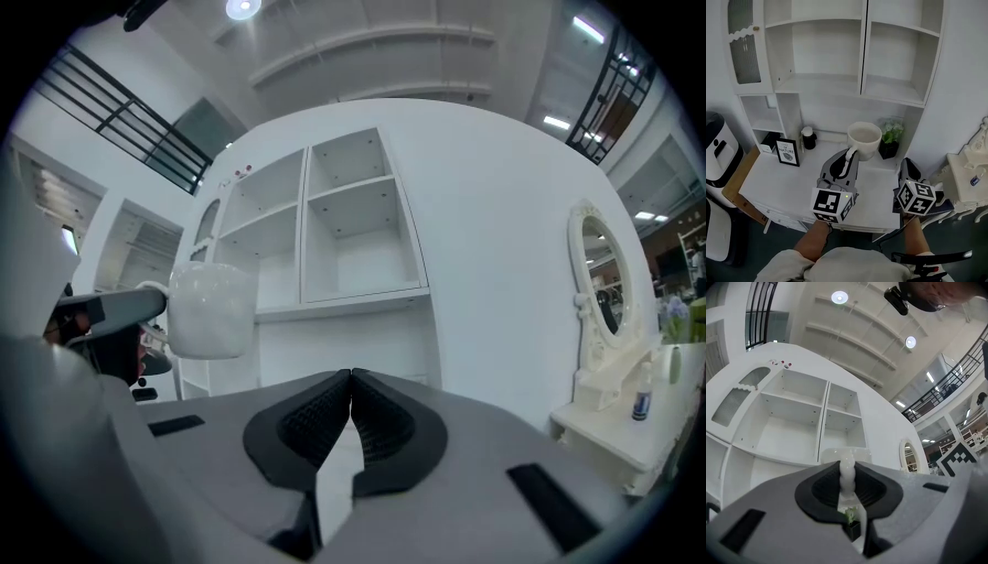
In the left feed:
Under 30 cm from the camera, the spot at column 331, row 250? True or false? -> False.
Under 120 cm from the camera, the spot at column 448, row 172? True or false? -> True.
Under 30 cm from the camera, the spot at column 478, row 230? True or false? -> False.
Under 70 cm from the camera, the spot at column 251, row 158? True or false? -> False.
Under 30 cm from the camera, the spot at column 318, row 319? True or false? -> False.
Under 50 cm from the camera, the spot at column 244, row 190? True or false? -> False.
